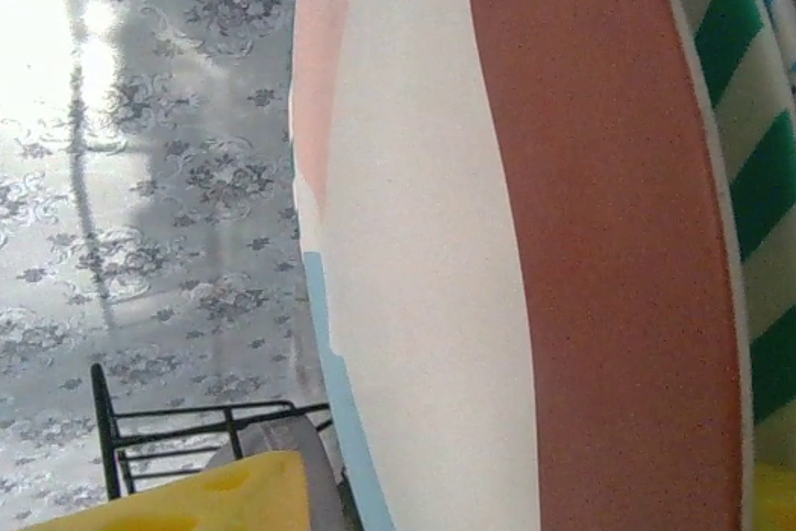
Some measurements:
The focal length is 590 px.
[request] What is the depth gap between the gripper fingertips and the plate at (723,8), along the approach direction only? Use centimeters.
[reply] 1.7 cm
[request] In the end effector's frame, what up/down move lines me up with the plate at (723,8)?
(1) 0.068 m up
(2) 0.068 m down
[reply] (1)
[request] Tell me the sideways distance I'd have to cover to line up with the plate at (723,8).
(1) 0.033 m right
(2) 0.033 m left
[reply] (1)
